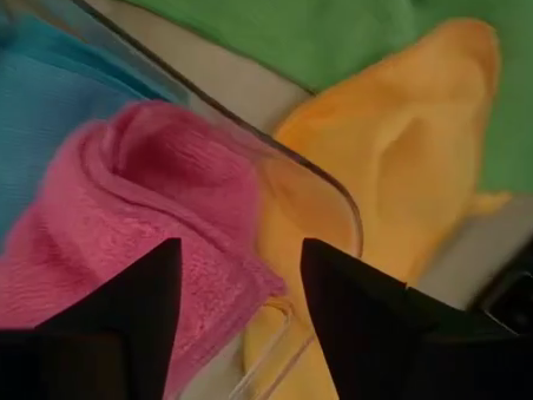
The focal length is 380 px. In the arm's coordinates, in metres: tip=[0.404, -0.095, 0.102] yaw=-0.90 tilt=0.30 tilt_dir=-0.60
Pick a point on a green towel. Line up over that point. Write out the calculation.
Green towel: pixel (316, 24)
Spot straight below the gripper: (214, 220)
Error right in the image ≈ 0.069 m
Error up in the image ≈ 0.078 m
Image right, in the arm's axes = (cos(yaw), sin(yaw)) = (cos(-0.90), sin(-0.90)) = (0.622, -0.783)
Image up, in the arm's axes = (-sin(yaw), cos(yaw)) = (0.783, 0.622)
Move = error right × image right + error up × image up = 0.069 × (0.622, -0.783) + 0.078 × (0.783, 0.622) = (0.104, -0.006) m
New position = tip + move = (0.404, -0.095) + (0.104, -0.006) = (0.508, -0.101) m
Distance to move = √(0.104² + (-0.006)²) = 0.104 m
Lined up already (within 0.02 m)? 0.104 ≥ 0.02, so no
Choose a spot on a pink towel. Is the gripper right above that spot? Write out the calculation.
Pink towel: pixel (147, 182)
Spot straight below the gripper: (214, 220)
Error right in the image ≈ -0.021 m
Error up in the image ≈ 0.012 m
Image right, in the arm's axes = (cos(yaw), sin(yaw)) = (cos(-0.90), sin(-0.90)) = (0.622, -0.783)
Image up, in the arm's axes = (-sin(yaw), cos(yaw)) = (0.783, 0.622)
Move = error right × image right + error up × image up = -0.021 × (0.622, -0.783) + 0.012 × (0.783, 0.622) = (-0.004, 0.024) m
New position = tip + move = (0.404, -0.095) + (-0.004, 0.024) = (0.400, -0.071) m
Distance to move = √((-0.004)² + 0.024²) = 0.024 m
Lined up (within 0.02 m)? 0.024 ≥ 0.02, so no
